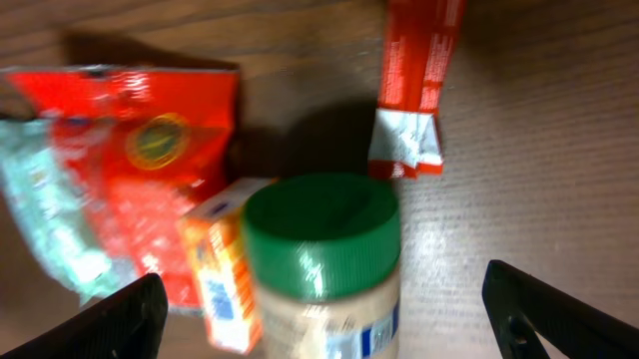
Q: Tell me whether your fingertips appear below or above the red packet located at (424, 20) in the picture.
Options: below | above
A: below
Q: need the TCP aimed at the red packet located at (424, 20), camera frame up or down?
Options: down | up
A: up
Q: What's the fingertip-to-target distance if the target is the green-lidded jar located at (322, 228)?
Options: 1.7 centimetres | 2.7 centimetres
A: 2.7 centimetres
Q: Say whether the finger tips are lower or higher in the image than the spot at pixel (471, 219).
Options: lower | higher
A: lower
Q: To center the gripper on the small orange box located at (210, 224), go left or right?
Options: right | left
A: left
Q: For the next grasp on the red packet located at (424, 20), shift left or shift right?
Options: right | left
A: right
